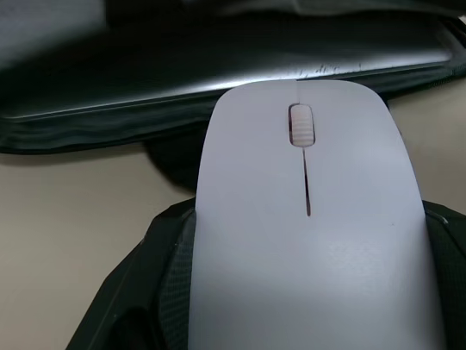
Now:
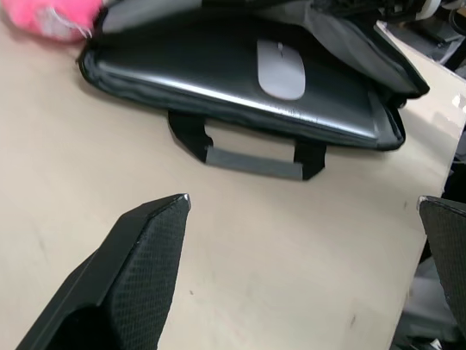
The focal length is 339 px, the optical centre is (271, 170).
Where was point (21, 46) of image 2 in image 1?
out of view
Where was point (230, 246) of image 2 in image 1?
out of view
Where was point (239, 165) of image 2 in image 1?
hidden
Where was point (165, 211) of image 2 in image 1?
on the gripper
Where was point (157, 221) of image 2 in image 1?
on the gripper
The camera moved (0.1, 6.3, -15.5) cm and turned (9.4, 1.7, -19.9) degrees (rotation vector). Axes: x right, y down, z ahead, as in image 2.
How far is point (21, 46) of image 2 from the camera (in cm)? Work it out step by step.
In image 1: out of view, so can't triangulate
Estimated depth ≈ 34.5 cm
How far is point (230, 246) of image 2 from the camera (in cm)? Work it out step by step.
In image 1: out of view, so can't triangulate
Estimated depth ≈ 26.3 cm
